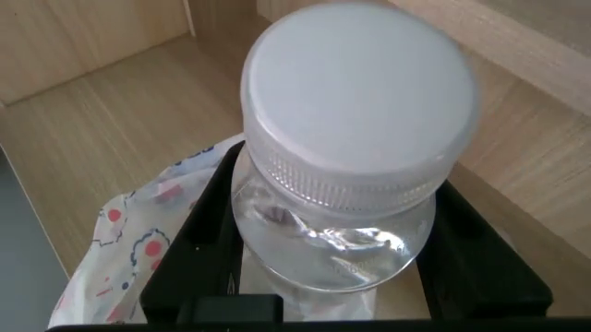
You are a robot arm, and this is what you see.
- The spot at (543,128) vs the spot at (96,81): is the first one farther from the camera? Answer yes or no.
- no
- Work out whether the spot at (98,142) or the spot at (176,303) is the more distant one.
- the spot at (98,142)
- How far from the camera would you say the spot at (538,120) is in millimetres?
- ~329 mm
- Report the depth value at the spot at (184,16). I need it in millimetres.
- ~514 mm
